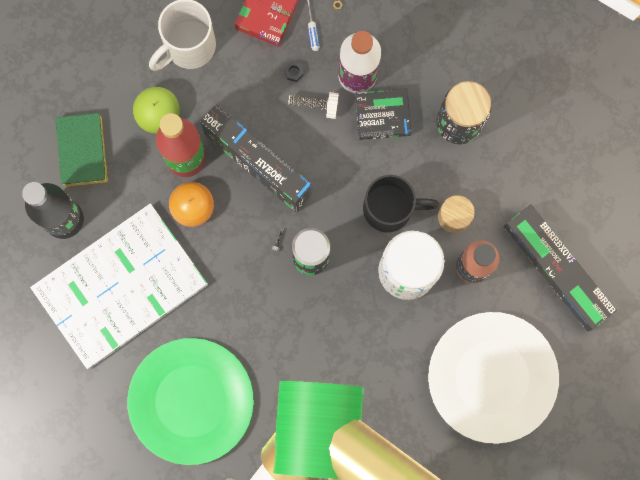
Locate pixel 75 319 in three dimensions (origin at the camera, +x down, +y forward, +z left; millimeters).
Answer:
(116, 2051, 356)

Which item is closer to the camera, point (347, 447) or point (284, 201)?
point (347, 447)

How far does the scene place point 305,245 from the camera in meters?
1.96

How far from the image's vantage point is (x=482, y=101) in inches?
78.31

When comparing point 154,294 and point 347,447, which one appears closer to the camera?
point 347,447

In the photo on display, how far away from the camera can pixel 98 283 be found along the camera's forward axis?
2058mm

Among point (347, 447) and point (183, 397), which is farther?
point (183, 397)

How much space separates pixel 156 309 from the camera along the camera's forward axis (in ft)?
6.74

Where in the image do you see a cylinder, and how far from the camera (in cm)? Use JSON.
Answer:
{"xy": [456, 214], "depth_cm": 205.1}

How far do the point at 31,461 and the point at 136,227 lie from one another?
0.37 meters

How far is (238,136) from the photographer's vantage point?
79.25 inches

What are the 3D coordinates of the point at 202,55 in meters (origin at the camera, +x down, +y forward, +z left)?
(-0.272, 2.074, 0.173)

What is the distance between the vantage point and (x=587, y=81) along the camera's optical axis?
2127mm

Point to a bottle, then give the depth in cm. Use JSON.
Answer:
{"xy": [52, 209], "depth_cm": 192.3}

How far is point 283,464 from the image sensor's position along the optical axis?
169.3cm

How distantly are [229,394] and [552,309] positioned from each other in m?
0.49

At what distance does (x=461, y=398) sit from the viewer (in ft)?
6.75

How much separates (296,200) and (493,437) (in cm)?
44.6

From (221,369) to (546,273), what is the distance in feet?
1.62
